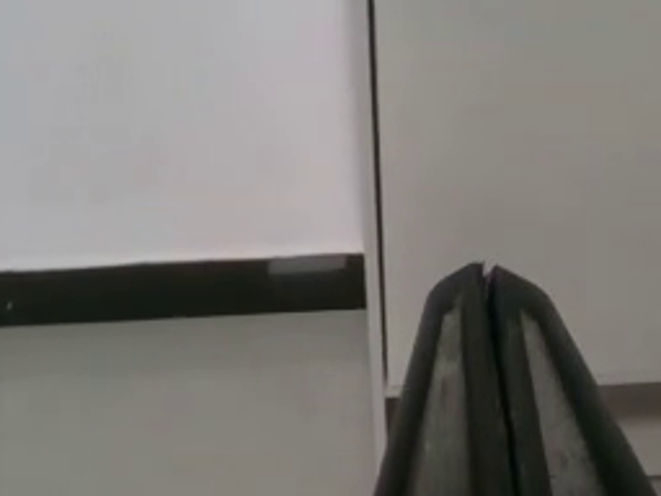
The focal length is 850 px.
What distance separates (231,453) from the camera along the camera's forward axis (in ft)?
2.663

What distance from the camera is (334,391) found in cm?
85.7

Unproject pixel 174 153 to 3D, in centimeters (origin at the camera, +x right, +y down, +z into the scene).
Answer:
(-14.9, -8.9, 85.7)

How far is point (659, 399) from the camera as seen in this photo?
75.4 cm

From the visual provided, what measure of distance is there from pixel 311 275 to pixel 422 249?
36.8cm

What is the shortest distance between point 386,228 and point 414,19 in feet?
0.453

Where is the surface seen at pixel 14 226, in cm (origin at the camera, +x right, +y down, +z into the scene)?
(-31.9, -2.0, 90.5)

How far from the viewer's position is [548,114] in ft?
1.696

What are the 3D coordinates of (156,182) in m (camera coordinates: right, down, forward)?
(-0.170, -0.063, 0.876)

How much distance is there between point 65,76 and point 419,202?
41.5cm

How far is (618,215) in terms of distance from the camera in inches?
22.18

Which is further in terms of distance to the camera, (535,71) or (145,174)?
(145,174)

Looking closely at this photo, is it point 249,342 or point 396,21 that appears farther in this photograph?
point 249,342

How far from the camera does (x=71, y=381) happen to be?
0.900m

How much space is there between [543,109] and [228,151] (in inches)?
16.06

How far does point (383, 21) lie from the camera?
47.8 cm

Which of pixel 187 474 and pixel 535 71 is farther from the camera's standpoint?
pixel 187 474

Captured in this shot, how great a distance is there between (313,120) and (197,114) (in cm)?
10.9

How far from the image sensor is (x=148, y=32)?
789mm

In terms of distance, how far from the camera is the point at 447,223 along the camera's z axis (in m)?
0.561

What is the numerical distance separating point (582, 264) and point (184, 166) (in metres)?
0.434
